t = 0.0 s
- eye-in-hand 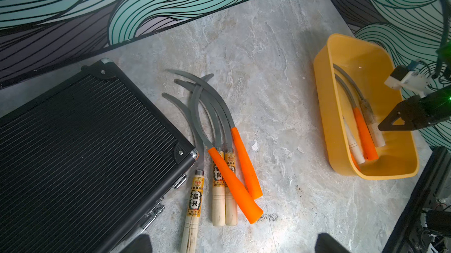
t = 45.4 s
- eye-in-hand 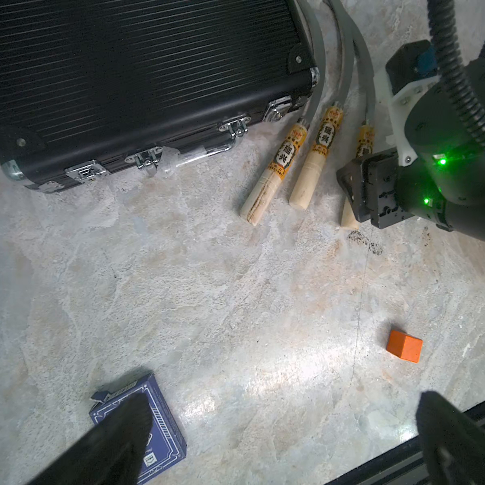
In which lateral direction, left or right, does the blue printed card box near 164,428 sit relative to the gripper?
Left

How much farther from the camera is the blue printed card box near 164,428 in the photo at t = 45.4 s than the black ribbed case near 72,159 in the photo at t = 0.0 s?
0.063 m

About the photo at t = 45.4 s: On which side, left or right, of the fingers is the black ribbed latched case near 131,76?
Left

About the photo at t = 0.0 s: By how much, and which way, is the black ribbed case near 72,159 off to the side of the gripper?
0.211 m to the left

